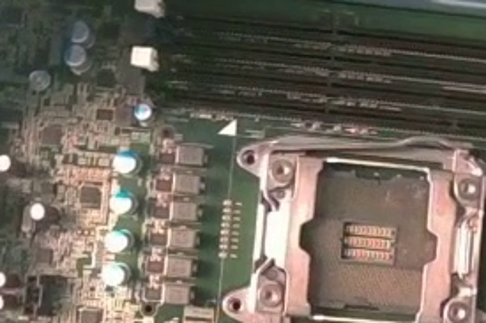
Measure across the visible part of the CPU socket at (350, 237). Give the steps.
True size ≈ 8.3 cm
Endpoints: (257, 232), (480, 246)
Apparent size = √((480 − 257)² + (246 − 232)²) = 223 px
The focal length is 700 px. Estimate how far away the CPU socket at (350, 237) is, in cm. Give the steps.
Depth = focal length × true size ÷ apparent size = 700 × 8.3 ÷ 223 = 26.1 cm
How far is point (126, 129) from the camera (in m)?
0.265
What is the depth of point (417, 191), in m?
0.264
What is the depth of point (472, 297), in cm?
26.0
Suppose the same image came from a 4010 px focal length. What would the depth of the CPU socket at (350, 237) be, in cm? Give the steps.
Depth = focal length × true size ÷ apparent size = 4010 × 8.3 ÷ 223 = 149.3 cm
